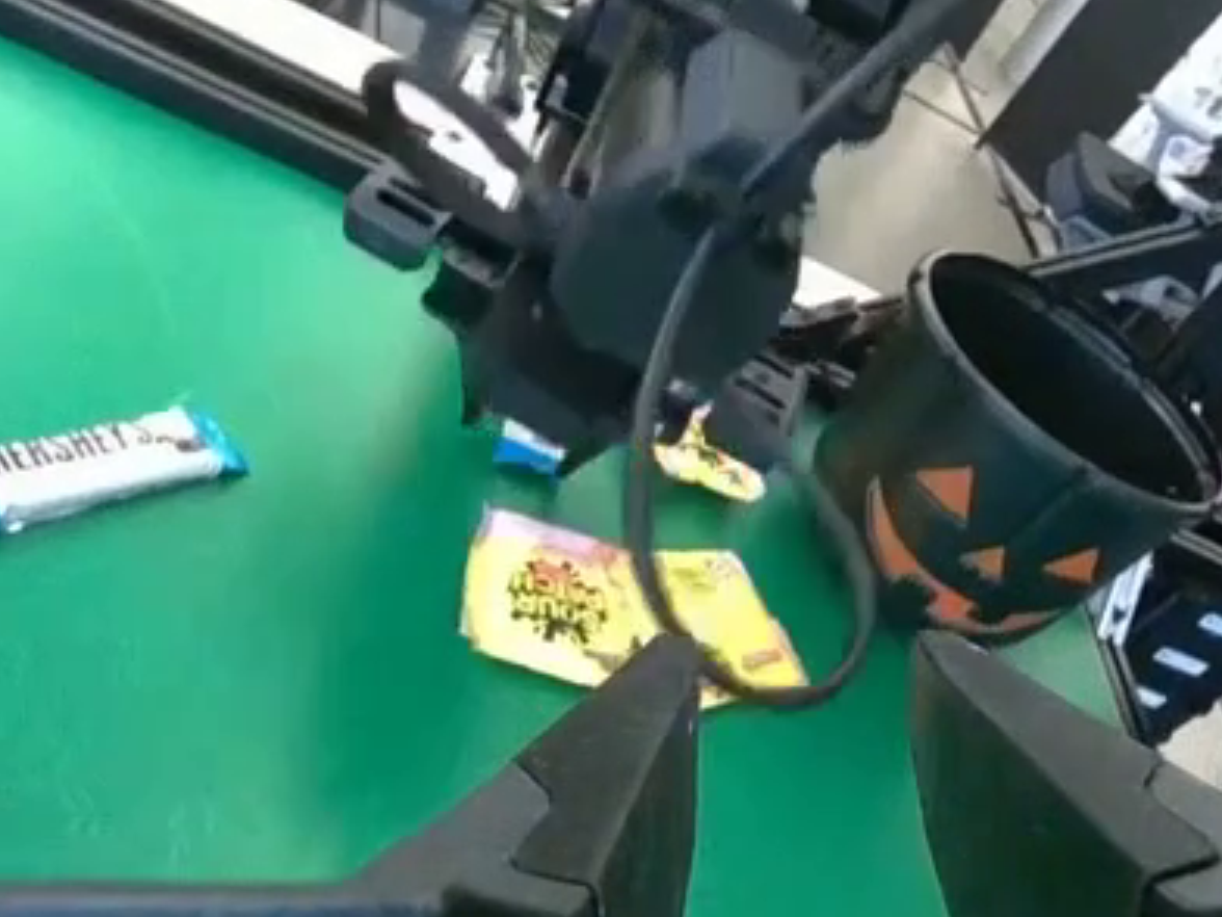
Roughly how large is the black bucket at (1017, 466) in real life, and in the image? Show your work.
Real span ≈ 14.3 cm
Opposite edges: (906, 323), (1090, 590)
Span in the image = √((1090 - 906)² + (590 - 323)²) = 324 px
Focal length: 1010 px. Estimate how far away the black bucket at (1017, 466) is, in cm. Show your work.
Distance = focal length × real span / span in the image = 1010 × 14.3 / 324 = 44.6 cm
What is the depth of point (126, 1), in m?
0.52
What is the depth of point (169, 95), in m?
0.49
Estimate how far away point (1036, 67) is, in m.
4.02
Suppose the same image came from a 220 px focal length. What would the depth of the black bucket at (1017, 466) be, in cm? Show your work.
Distance = focal length × real span / span in the image = 220 × 14.3 / 324 = 9.7 cm
